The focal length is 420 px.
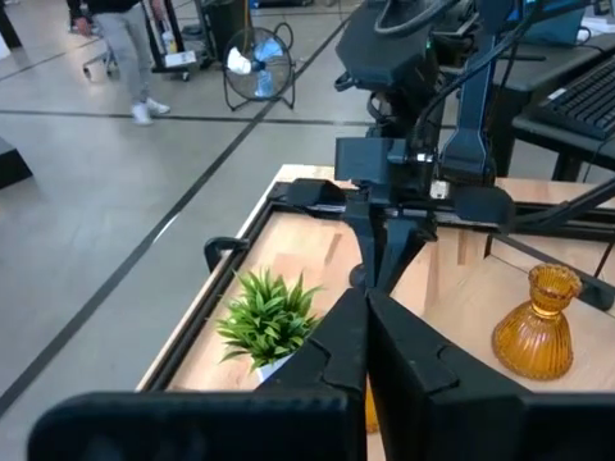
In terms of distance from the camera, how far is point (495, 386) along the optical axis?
0.059 metres

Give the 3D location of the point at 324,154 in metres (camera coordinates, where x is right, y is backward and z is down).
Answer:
(0.130, -3.045, -0.558)

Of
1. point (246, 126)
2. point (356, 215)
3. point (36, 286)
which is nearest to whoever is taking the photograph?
point (356, 215)

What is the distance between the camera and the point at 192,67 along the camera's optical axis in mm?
4816

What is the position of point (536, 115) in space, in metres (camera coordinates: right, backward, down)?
(0.593, -1.044, -0.298)

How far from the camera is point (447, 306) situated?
0.443 m

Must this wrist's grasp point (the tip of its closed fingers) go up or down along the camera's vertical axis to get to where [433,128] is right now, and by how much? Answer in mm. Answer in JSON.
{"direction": "up", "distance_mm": 105}

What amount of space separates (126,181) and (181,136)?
2.283ft

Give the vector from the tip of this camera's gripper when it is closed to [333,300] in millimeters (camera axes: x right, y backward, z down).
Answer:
(28, -563, 93)

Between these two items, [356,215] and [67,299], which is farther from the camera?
[67,299]

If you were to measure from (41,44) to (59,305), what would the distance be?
566.6cm

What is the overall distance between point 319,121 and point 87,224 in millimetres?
1909

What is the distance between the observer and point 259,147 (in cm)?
320.6

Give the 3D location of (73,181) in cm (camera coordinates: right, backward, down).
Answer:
(-169.6, -308.7, -35.9)

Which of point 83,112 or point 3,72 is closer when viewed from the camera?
point 83,112

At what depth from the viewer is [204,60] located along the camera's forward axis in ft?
15.876

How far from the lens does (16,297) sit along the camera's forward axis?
7.091 feet

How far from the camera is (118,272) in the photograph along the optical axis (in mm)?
2242

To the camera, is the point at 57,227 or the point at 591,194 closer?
the point at 591,194

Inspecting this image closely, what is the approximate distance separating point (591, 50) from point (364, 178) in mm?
1346

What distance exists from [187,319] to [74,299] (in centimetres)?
175.1

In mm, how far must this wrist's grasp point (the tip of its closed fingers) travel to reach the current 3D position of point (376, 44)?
257

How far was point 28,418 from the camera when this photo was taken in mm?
1598

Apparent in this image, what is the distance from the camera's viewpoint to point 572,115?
0.968m

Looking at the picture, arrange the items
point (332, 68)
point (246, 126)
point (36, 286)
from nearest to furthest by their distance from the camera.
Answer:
1. point (36, 286)
2. point (246, 126)
3. point (332, 68)

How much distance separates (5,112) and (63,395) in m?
3.781

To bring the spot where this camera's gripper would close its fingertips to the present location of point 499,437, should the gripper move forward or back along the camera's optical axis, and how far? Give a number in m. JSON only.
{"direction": "back", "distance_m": 0.070}
